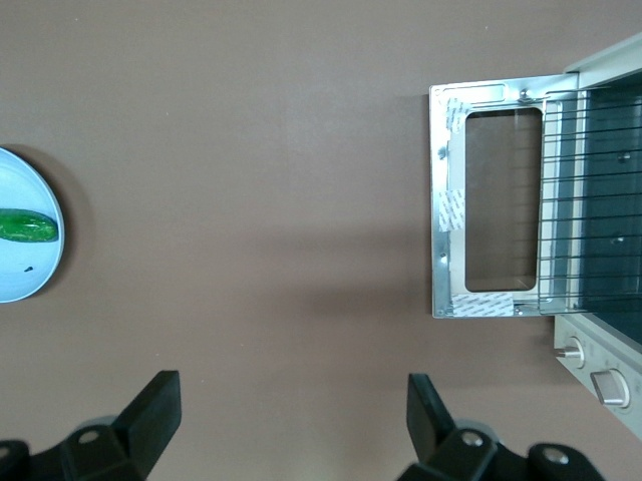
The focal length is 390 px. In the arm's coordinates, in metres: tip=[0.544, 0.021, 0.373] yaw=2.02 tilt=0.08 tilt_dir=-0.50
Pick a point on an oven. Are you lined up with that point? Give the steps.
Oven: at (612, 332)
Spot straight below the gripper: (338, 231)
Gap right in the picture ≈ 0.285 m
Gap up in the picture ≈ -0.088 m
Picture right, in the arm's axes = (cos(yaw), sin(yaw)) = (cos(2.02), sin(2.02)) = (-0.434, 0.901)
Picture up, in the arm's axes = (-sin(yaw), cos(yaw)) = (-0.901, -0.434)
Move = gap right × picture right + gap up × picture up = 0.285 × (-0.434, 0.901) + (-0.088) × (-0.901, -0.434) = (-0.044, 0.295) m
New position = tip + move = (0.544, 0.021) + (-0.044, 0.295) = (0.500, 0.316) m
Distance to move = √((-0.044)² + 0.295²) = 0.298 m
Lined up (within 0.02 m)? 0.298 ≥ 0.02, so no
